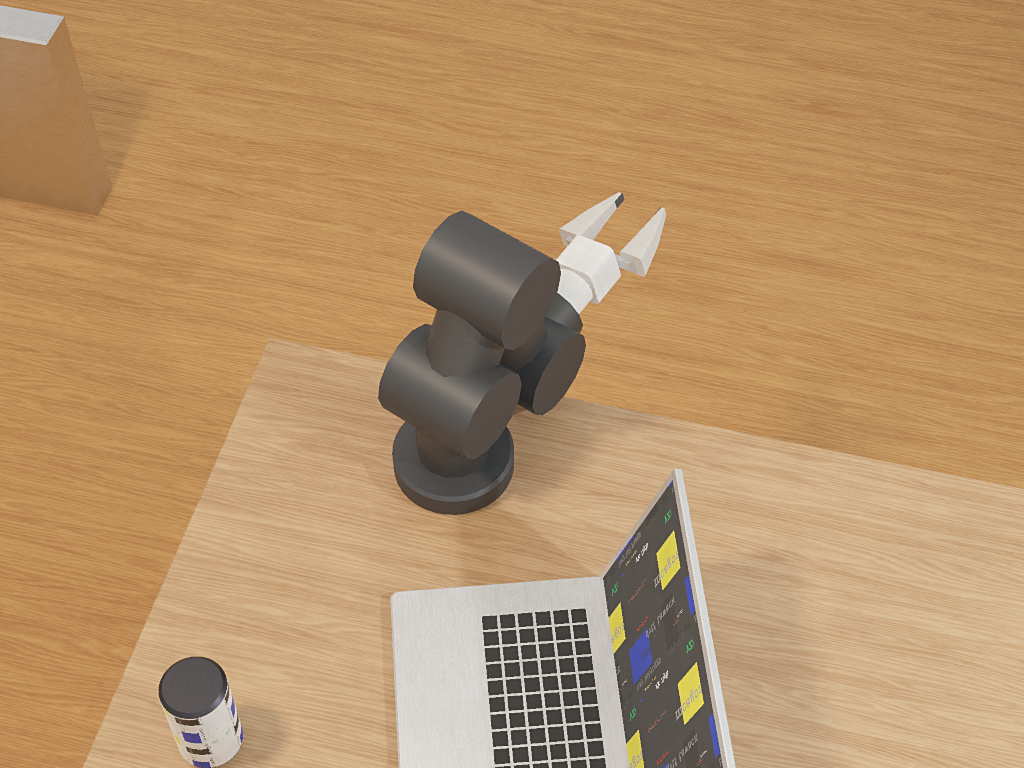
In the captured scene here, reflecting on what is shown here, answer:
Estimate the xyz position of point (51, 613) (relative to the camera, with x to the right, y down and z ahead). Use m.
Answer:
(-0.688, 0.343, 2.448)

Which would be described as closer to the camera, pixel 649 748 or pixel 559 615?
pixel 649 748

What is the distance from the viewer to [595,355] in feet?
8.989

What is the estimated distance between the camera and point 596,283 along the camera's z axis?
6.223 ft

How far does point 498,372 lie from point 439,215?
125.6cm

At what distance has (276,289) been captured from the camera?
282.8 centimetres

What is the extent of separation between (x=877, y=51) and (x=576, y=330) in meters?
1.573

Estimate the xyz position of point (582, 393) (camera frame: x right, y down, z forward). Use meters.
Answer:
(0.116, 0.016, 2.692)

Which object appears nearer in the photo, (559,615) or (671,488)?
(671,488)

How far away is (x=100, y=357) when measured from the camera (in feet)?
8.987

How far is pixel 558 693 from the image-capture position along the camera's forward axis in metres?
1.686

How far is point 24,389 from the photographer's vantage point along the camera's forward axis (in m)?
2.699

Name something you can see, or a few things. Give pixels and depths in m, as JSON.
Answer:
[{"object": "can", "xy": [201, 711], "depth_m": 1.556}]

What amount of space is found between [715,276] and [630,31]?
64.7 centimetres

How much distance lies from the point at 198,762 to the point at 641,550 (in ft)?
1.617

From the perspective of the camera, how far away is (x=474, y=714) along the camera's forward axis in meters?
1.673

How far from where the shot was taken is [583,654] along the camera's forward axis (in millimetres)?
1713
